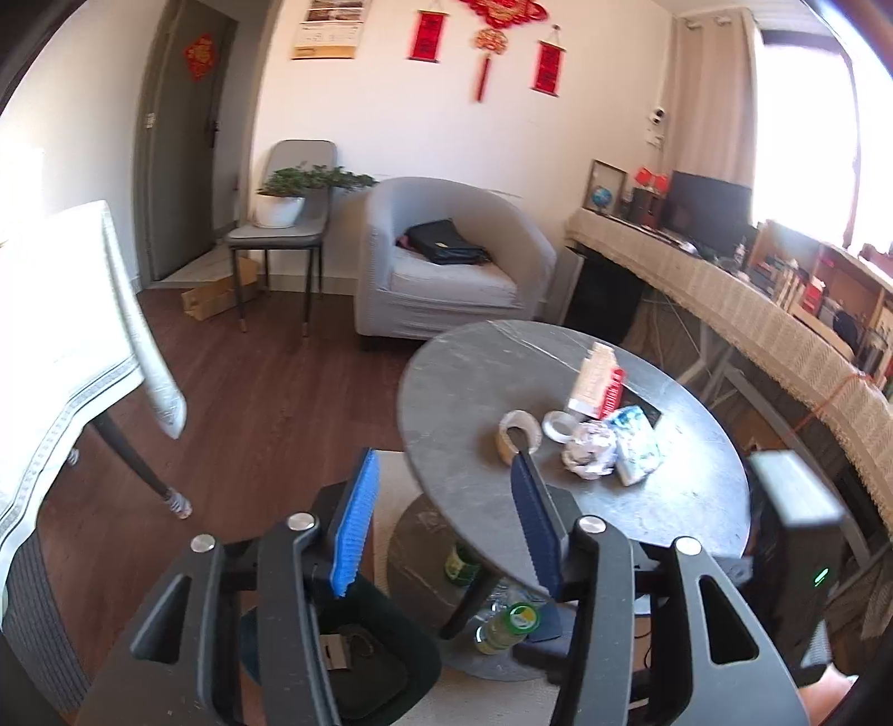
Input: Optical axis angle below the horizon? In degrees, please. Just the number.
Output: 33
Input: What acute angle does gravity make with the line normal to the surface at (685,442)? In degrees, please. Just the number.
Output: 0
